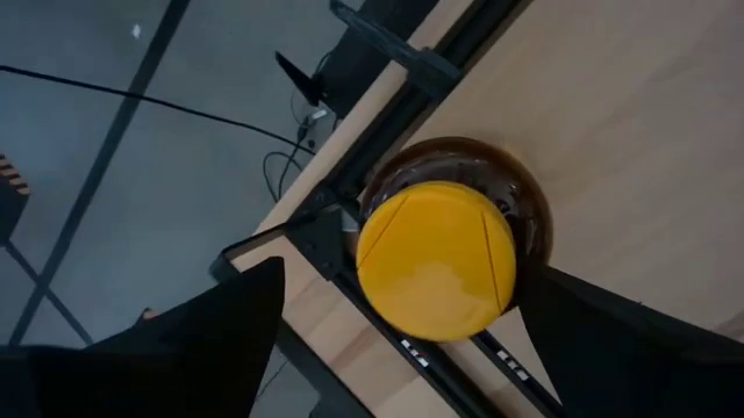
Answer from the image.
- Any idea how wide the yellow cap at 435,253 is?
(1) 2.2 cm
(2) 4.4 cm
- (2)
